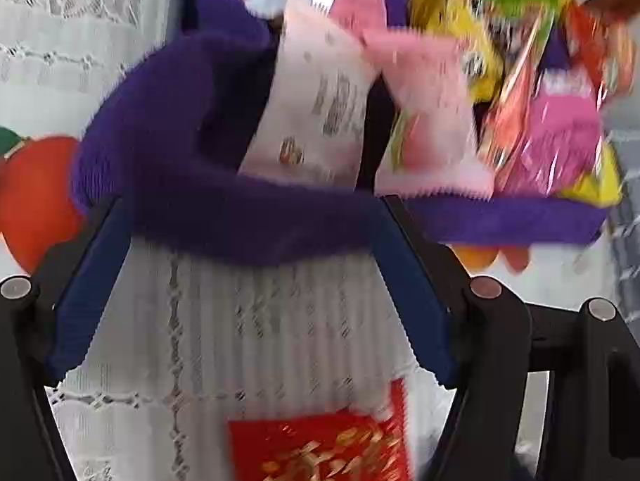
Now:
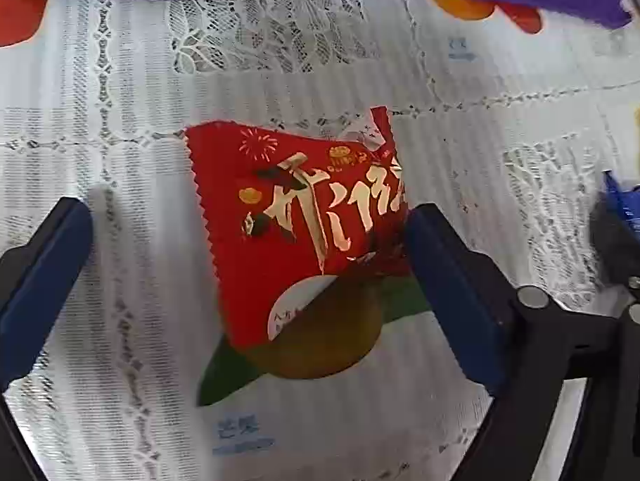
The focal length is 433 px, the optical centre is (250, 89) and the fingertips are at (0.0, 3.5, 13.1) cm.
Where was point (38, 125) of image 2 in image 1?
[112, 379]
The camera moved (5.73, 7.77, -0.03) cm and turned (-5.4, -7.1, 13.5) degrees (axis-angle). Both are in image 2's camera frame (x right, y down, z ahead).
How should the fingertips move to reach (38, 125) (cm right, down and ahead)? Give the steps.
Same point in image 1: (112, 379)
Lens distortion: too large to triangulate
Estimated depth ≈ 12.2 cm
Right of the camera ≈ -6.6 cm
Down from the camera ≈ 1.1 cm
From the fingertips = (right, down, depth) − fingertips = (-6.6, 1.1, 12.2) − (0.0, 3.5, 13.1) = (-6.6, -2.4, -0.9) cm
Between the fingers? no
